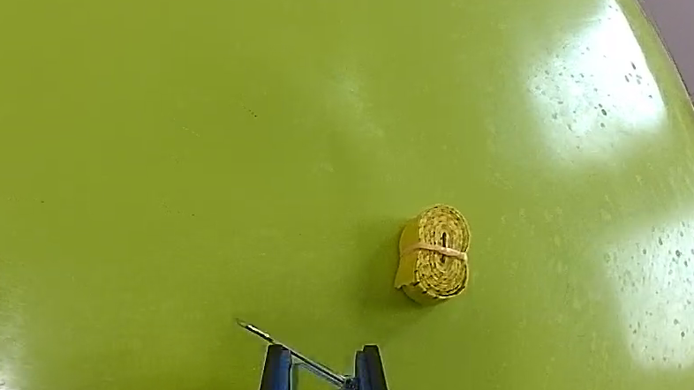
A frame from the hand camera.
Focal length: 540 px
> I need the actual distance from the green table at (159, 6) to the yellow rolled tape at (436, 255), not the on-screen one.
0.127 m.
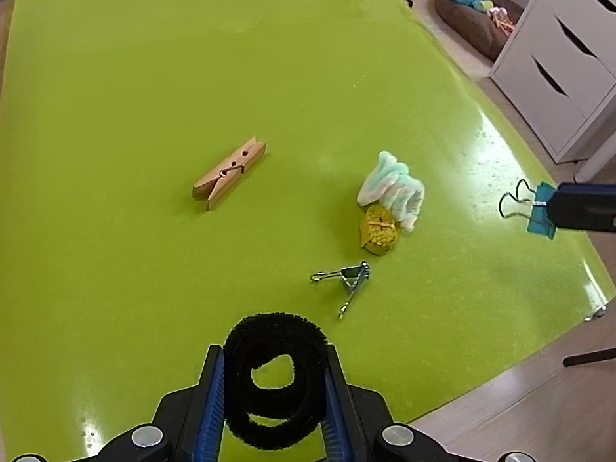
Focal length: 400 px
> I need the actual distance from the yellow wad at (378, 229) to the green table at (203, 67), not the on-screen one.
0.201 m.
